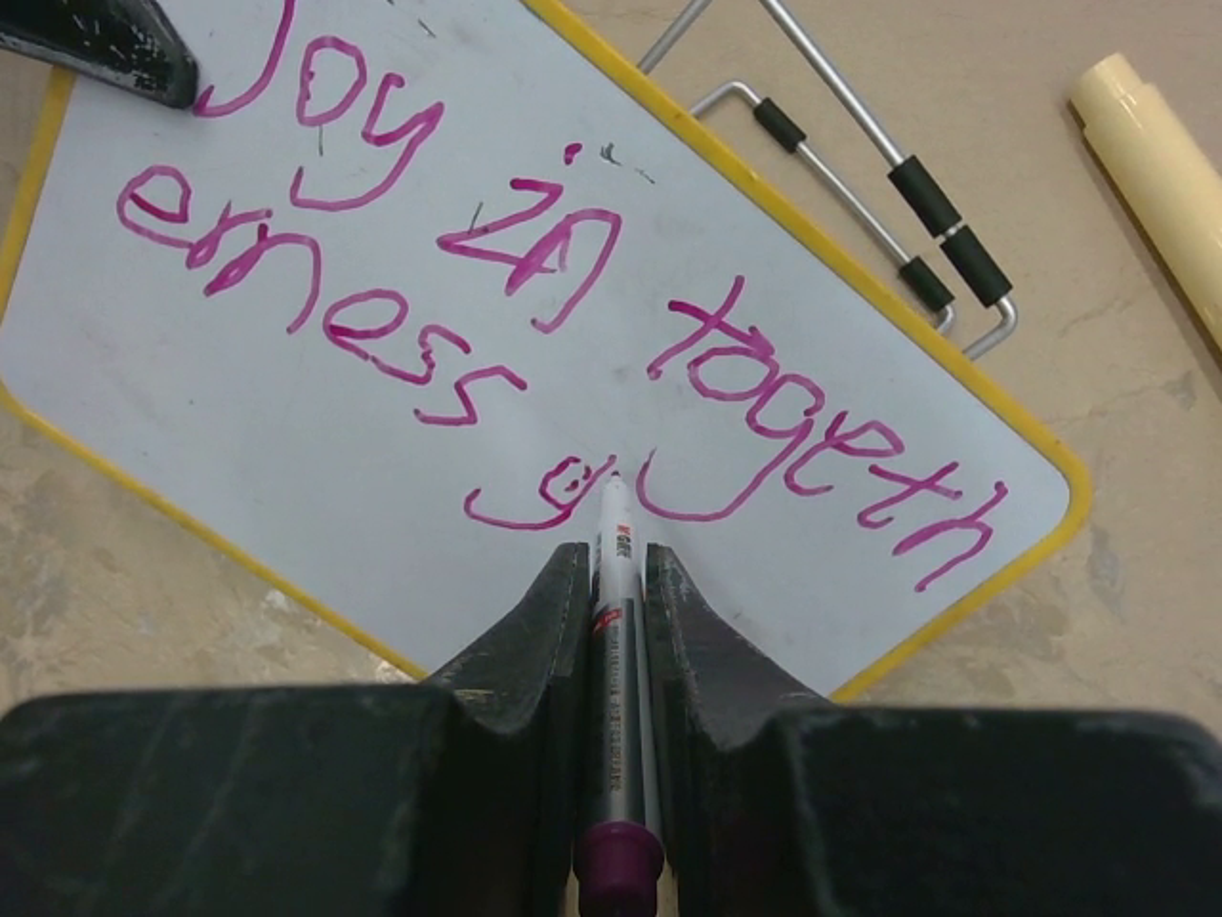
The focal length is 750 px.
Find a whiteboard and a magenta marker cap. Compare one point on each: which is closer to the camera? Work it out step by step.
Whiteboard: at (434, 277), depth ≈ 20.8 cm
Magenta marker cap: at (617, 864), depth ≈ 7.6 cm
Comparison: 7.6 < 20.8
Closer: magenta marker cap
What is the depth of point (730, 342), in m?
0.20
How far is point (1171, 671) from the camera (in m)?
0.33
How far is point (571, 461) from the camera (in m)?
0.23
